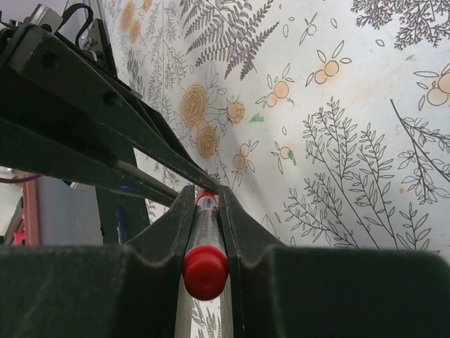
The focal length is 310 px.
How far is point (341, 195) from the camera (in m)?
0.172
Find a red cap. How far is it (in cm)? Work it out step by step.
Location: (206, 263)
Endpoints: (205, 245), (205, 299)
Size in the image = 299 − 245 = 54 px
Physical size ≈ 1.2 cm
Distance from the camera = focal length × physical size / size in the image = 310 × 1.2 / 54 = 6.9 cm
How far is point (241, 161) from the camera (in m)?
0.233
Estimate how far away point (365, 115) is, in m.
0.166
